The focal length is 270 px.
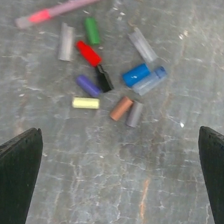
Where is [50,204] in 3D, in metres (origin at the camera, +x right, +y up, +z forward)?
(-0.078, -0.119, 0.351)

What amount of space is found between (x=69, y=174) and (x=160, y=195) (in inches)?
4.62

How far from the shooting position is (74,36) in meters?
0.319

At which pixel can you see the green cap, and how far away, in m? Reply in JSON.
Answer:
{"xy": [91, 31], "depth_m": 0.307}

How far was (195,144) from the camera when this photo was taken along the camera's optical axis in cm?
33.0

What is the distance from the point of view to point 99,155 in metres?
0.338

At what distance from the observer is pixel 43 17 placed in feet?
1.009

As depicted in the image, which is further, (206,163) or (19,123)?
(19,123)

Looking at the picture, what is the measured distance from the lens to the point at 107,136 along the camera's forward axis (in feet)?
1.097

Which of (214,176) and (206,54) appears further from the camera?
(206,54)

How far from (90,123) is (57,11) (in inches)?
5.43

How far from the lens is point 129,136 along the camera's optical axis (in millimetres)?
333

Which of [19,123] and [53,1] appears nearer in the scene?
[53,1]

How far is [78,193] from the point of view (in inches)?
13.66

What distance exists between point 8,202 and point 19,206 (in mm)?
12

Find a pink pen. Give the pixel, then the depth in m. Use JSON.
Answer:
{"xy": [64, 7], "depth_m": 0.306}

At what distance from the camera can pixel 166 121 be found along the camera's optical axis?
32.8 cm

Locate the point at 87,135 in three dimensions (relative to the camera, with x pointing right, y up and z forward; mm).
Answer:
(-30, -29, 336)

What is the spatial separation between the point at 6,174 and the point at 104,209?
0.265m
